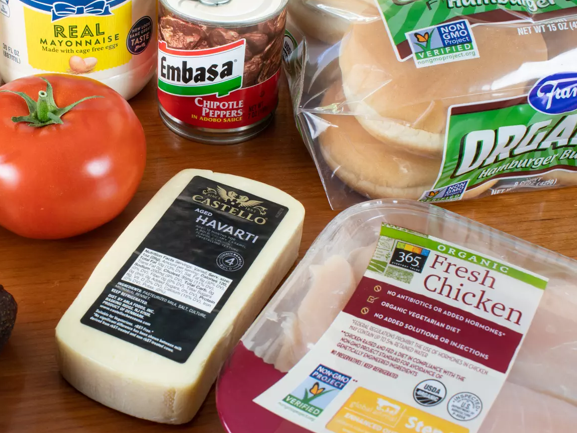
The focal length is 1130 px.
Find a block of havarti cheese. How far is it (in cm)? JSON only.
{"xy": [178, 294], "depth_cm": 47.0}
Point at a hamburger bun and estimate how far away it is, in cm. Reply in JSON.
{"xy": [433, 87], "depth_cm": 51.3}
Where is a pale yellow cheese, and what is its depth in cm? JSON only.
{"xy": [145, 367], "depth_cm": 44.3}
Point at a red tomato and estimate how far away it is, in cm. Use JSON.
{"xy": [54, 158], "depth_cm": 48.5}
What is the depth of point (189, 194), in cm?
51.7
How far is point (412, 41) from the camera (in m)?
0.52
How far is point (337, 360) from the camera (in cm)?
43.6
